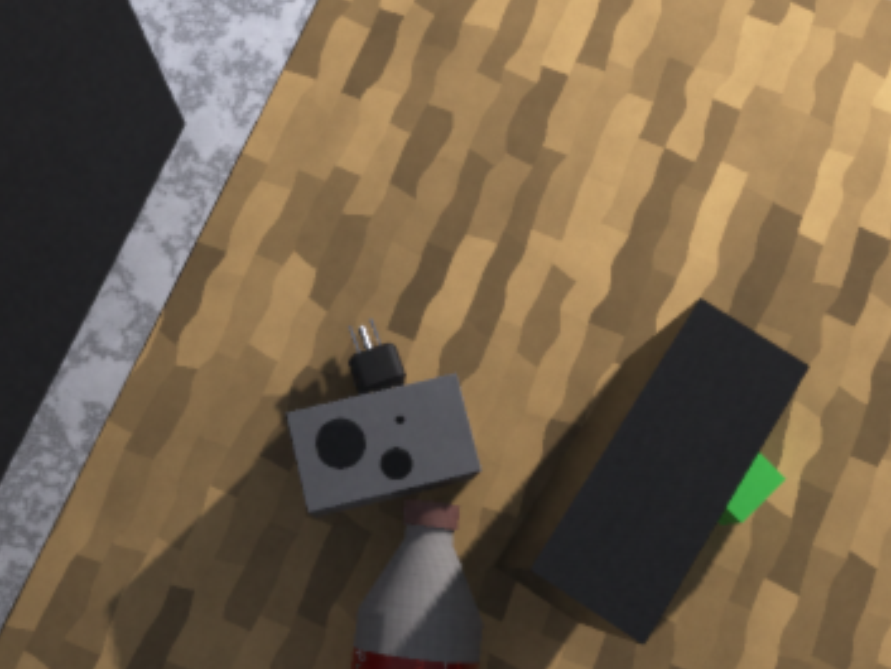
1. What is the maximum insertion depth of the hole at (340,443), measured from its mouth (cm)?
2.8 cm
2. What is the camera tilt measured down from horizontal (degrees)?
77°
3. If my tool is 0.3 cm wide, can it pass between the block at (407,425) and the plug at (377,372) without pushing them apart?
yep
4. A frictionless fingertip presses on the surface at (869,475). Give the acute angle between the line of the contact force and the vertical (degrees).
0°
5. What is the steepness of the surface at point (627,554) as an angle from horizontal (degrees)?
0°
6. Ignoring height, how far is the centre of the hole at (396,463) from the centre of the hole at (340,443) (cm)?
3.1 cm
